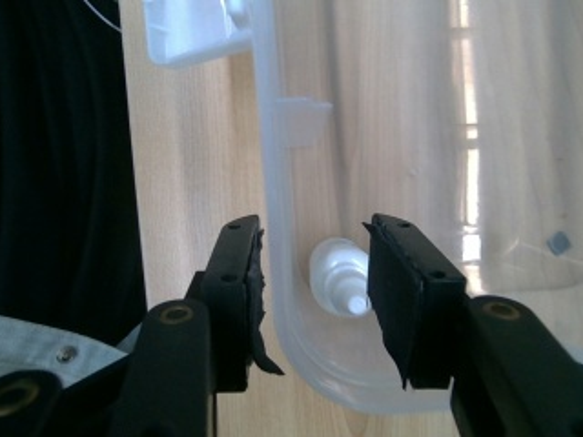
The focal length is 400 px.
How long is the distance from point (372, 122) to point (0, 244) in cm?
20.8

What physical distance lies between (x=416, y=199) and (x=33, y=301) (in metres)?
0.224

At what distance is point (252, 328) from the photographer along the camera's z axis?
8.0 centimetres

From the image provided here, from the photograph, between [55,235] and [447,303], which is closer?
[447,303]

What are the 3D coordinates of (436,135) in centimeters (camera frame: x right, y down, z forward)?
(8.0, -4.6, 22.1)

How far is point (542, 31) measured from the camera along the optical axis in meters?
0.217

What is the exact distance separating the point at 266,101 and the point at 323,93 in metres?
0.103

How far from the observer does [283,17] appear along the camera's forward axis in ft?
0.711

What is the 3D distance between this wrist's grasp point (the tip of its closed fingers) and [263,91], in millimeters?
52

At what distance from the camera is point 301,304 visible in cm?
22.8

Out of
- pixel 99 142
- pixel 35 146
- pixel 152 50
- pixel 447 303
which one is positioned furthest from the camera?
pixel 99 142

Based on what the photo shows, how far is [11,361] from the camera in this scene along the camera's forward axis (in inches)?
8.59

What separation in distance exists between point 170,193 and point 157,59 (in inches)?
3.50

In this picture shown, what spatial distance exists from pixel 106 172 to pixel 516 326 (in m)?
0.232

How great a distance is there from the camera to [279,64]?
21.8 centimetres

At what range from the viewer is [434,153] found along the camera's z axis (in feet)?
0.727

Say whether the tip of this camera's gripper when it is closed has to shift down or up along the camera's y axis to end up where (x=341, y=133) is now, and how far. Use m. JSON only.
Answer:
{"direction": "up", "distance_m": 0.056}

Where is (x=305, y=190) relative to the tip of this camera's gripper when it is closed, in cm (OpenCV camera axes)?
(0.1, -2.5, 11.1)

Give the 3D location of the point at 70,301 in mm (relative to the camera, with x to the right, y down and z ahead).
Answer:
(-136, 51, 237)

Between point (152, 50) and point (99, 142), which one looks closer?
point (152, 50)

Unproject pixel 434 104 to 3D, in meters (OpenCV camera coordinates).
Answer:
(0.079, -0.063, 0.220)

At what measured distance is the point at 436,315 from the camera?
0.225 feet

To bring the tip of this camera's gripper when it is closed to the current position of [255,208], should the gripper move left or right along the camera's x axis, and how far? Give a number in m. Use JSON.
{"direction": "left", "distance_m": 0.027}

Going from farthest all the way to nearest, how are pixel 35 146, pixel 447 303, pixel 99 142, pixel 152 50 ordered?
pixel 99 142 → pixel 35 146 → pixel 152 50 → pixel 447 303

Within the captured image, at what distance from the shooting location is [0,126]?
0.200 meters

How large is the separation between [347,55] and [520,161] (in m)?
0.113

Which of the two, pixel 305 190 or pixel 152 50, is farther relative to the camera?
pixel 305 190
